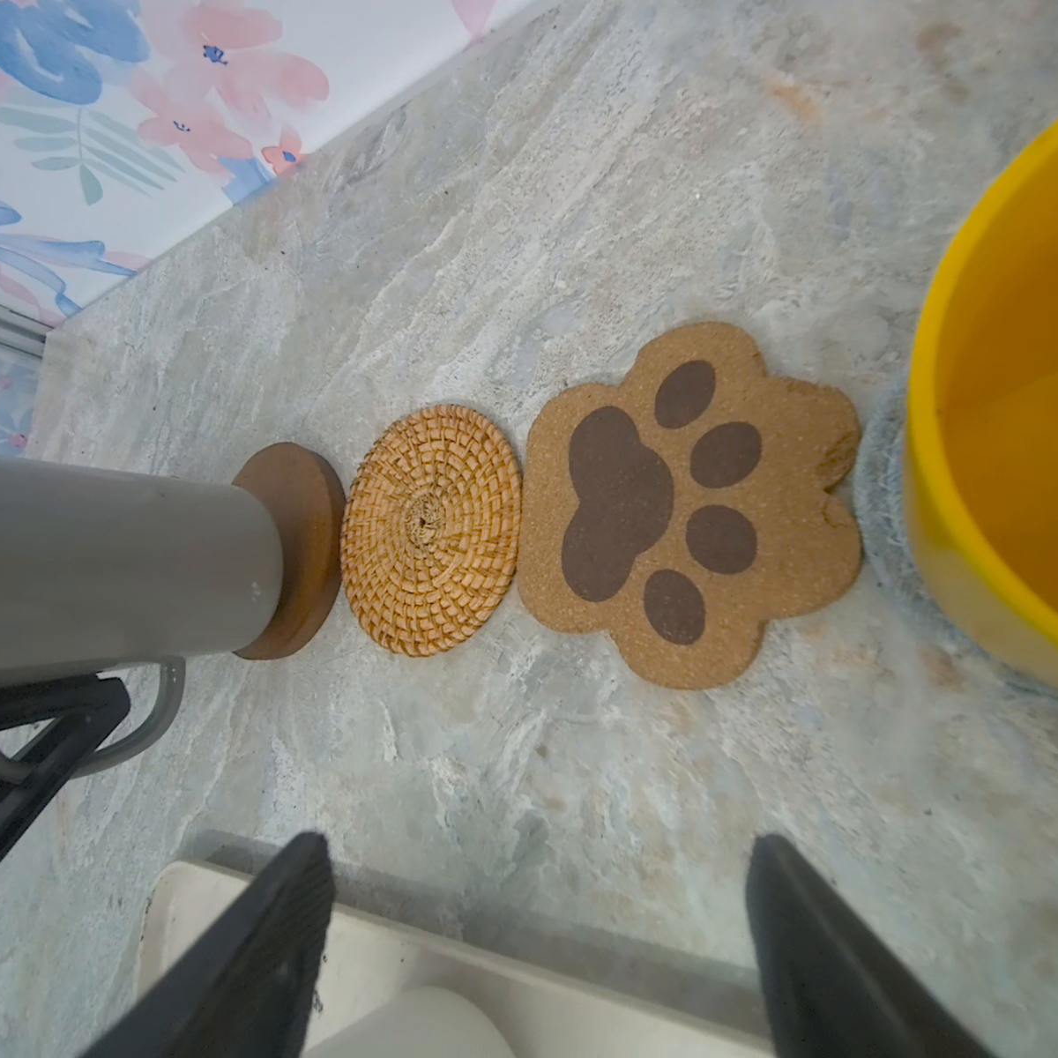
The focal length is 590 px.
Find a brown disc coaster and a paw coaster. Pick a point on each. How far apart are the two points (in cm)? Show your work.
Brown disc coaster: pixel (302, 548), depth ≈ 29.9 cm
Paw coaster: pixel (690, 504), depth ≈ 20.0 cm
Offset across the image ≈ 17.0 cm
Depth offset = 29.9 - 20.0 = 9.9 cm
Total distance = √(offset across the image² + depth offset²) = √(17.0² + 9.9²) = 19.7 cm
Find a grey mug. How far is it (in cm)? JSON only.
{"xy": [86, 557], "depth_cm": 21.5}
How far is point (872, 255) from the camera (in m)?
0.19
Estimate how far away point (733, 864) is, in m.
0.18
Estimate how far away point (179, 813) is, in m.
0.34
